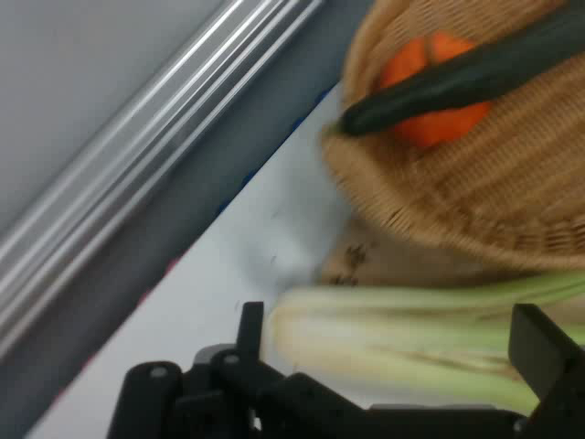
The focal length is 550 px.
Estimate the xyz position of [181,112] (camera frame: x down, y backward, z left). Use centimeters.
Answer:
(-8.9, -46.6, 9.4)

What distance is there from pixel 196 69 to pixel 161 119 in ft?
0.171

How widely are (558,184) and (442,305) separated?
124 millimetres

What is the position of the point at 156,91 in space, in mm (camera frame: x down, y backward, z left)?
(-107, -465, 114)

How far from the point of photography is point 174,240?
0.463 metres

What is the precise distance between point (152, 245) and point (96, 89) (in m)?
0.134

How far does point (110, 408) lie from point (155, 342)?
5.5 cm

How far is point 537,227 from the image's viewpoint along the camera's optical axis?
0.393 m

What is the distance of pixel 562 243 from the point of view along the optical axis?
37.9cm

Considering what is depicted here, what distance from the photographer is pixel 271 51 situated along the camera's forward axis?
1.607 ft

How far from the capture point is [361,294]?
0.388 meters

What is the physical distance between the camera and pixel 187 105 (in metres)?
0.467

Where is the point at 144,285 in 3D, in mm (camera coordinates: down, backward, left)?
(55, -456, 122)

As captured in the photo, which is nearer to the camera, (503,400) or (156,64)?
(503,400)

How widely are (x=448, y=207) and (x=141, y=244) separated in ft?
0.818

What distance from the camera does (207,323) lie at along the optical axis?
0.416 meters

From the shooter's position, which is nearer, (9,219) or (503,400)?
(503,400)

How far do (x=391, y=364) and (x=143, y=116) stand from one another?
0.278m

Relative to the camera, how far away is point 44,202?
1.450 ft

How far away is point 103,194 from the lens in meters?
0.448

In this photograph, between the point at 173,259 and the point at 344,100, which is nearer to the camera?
the point at 344,100
